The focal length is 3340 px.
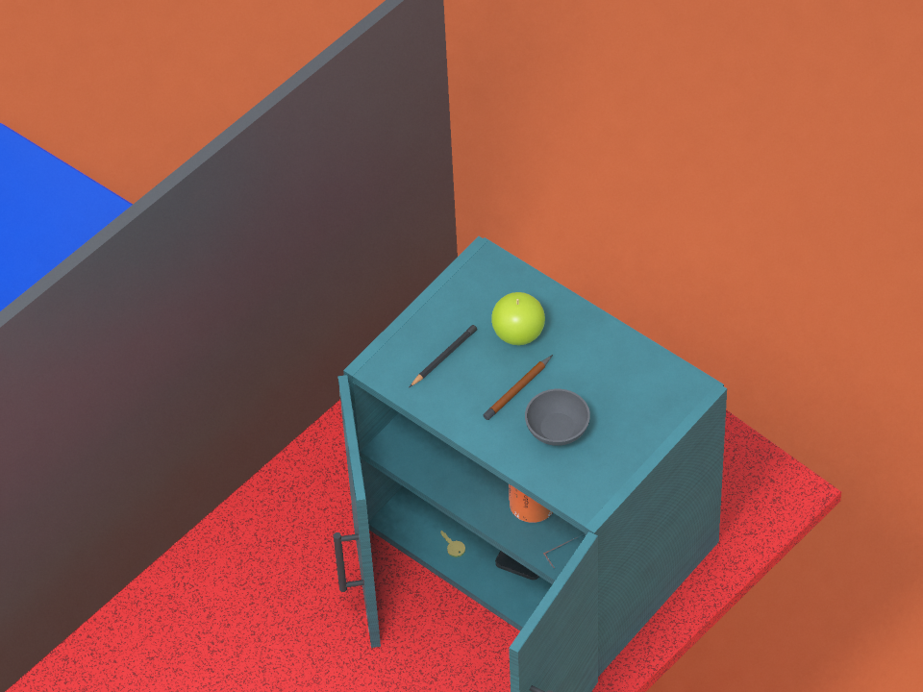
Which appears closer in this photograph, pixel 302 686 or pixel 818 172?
pixel 302 686

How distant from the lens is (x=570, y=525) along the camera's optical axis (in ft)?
15.500

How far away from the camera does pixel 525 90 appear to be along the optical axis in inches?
250.51

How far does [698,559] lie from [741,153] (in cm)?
151.9

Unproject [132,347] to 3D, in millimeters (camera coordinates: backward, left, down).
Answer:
(-4810, 474, 2)

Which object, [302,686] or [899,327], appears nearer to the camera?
[302,686]

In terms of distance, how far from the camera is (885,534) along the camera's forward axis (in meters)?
5.744

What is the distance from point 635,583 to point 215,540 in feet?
2.157

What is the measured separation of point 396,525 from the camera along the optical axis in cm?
495.7

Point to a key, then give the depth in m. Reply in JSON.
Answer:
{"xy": [454, 547], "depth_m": 4.926}

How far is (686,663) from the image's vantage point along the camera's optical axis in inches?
220.67

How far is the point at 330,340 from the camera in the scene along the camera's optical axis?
5.258m

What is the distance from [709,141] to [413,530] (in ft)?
5.153

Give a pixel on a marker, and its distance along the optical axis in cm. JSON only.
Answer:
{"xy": [515, 388], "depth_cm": 462.4}

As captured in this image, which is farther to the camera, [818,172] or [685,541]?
[818,172]

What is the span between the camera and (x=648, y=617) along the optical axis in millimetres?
4856

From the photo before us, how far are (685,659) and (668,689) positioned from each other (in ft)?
0.211

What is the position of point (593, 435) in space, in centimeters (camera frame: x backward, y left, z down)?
(-458.7, -18.1, 12.3)

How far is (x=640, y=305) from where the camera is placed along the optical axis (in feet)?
19.857
